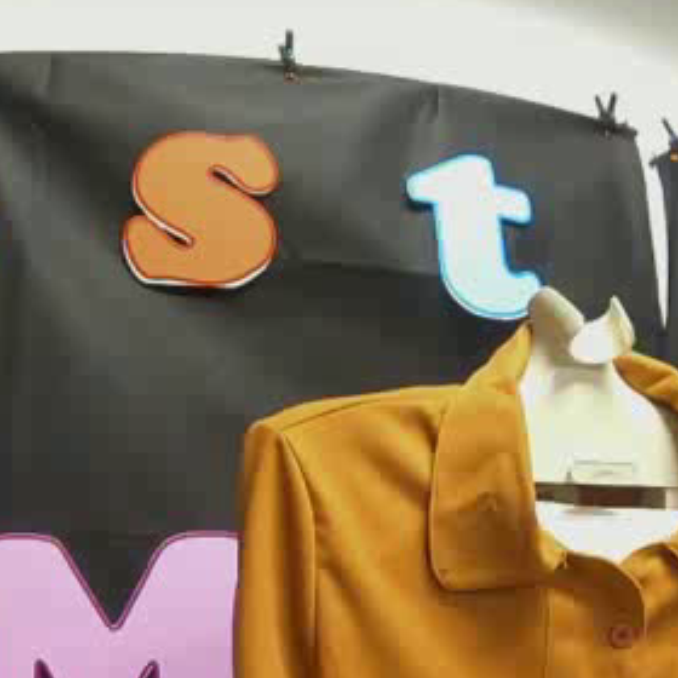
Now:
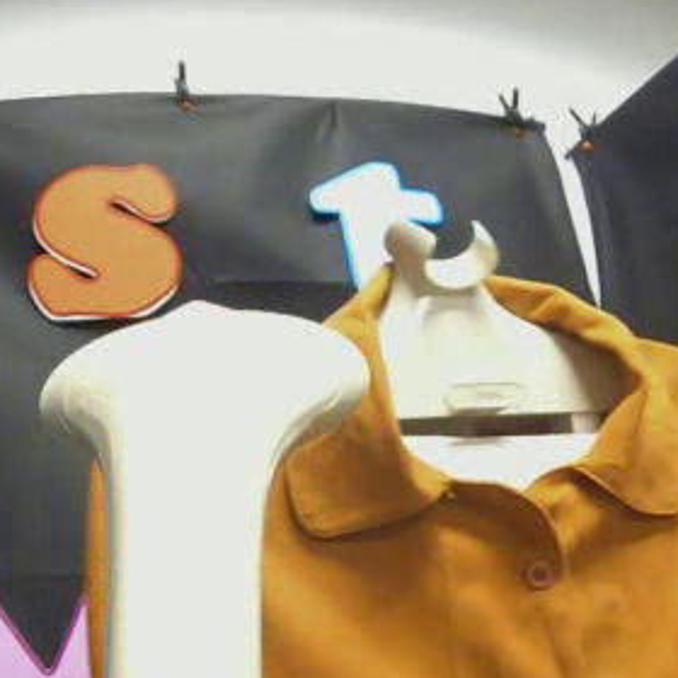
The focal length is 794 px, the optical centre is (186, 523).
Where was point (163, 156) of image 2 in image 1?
[266, 127]
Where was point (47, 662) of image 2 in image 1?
[113, 618]
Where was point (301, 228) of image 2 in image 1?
[395, 214]
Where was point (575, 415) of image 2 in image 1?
[668, 490]
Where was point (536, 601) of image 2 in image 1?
[615, 657]
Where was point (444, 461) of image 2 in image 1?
[560, 531]
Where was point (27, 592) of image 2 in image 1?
[101, 549]
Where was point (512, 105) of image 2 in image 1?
[607, 108]
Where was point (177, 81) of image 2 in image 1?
[284, 49]
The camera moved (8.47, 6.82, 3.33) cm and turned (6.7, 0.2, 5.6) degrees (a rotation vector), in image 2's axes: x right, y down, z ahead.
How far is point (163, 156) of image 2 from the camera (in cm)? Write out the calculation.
Match in image 1: (266, 127)
Lens distortion: too large to triangulate
Estimated depth ≈ 101.4 cm
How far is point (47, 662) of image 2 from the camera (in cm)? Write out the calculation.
Match in image 1: (113, 618)
Lens distortion: too large to triangulate
Estimated depth ≈ 88.5 cm
